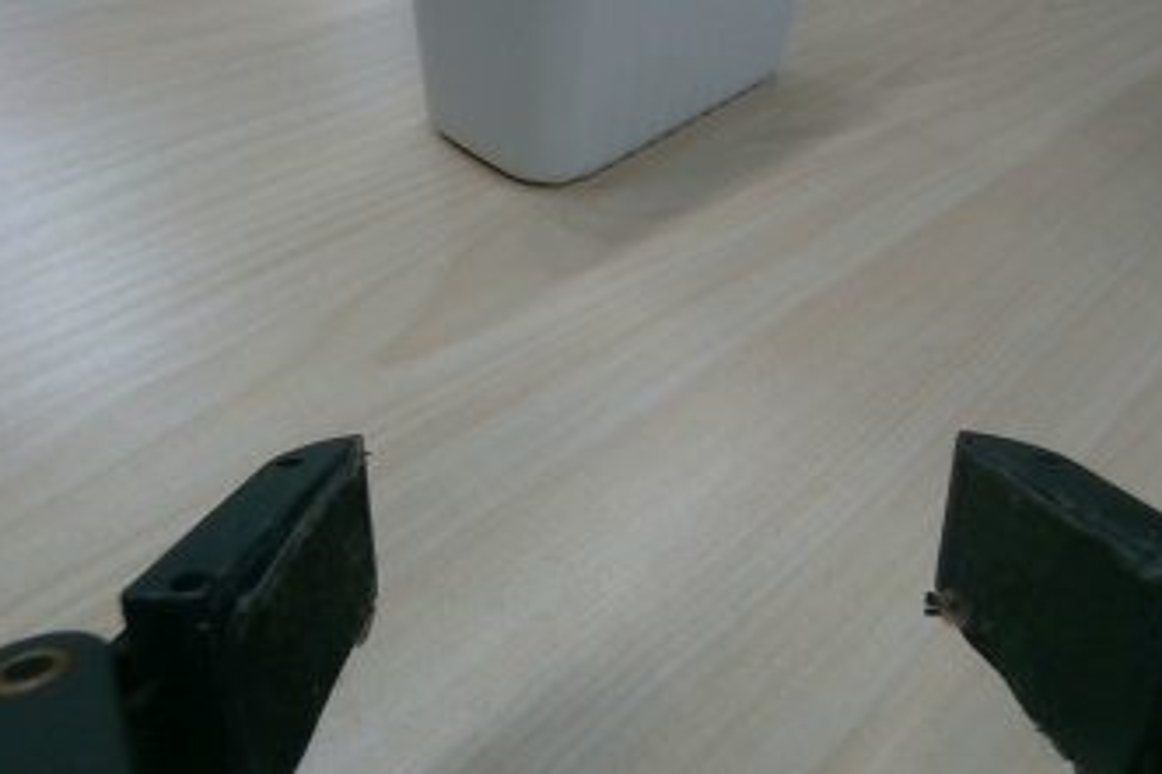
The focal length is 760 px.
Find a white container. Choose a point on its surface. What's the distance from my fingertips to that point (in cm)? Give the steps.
Where the fingertips would meet: pixel (663, 471), depth ≈ 11.4 cm
White container: pixel (603, 78), depth ≈ 22.3 cm
Forward = object depth - fingertip depth = 22.3 - 11.4 = 10.9 cm
Right of the fingertips ≈ -0.8 cm
Down from the fingertips ≈ -10.8 cm
Total distance = √(forward² + right² + down²) = √(10.9² + (-0.8)² + (-10.8)²) = 15.4 cm
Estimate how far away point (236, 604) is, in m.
0.07
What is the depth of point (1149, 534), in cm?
7.0
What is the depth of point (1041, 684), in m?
0.08
